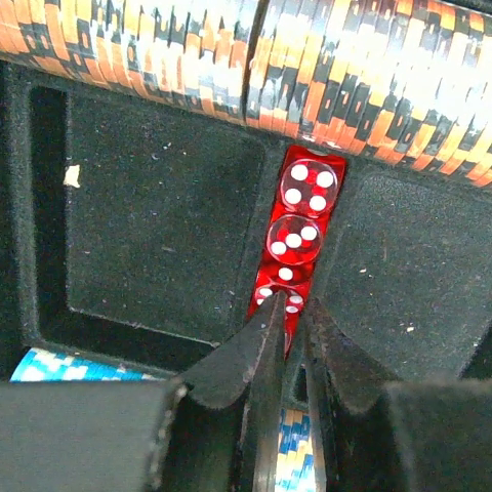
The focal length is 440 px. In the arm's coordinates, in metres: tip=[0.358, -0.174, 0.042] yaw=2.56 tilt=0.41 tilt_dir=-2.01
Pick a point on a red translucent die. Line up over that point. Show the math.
Red translucent die: at (293, 241)
Spot straight below the gripper: (292, 302)
Gap right in the picture ≈ 0.001 m
Gap up in the picture ≈ 0.024 m
Picture right, in the arm's axes = (cos(yaw), sin(yaw)) = (cos(2.56), sin(2.56)) = (-0.836, 0.549)
Picture up, in the arm's axes = (-sin(yaw), cos(yaw)) = (-0.549, -0.836)
Move = gap right × picture right + gap up × picture up = 0.001 × (-0.836, 0.549) + 0.024 × (-0.549, -0.836) = (-0.014, -0.020) m
New position = tip + move = (0.358, -0.174) + (-0.014, -0.020) = (0.344, -0.194) m
Distance to move = √((-0.014)² + (-0.020)²) = 0.024 m
Lined up already (within 0.02 m)? 0.024 ≥ 0.02, so no
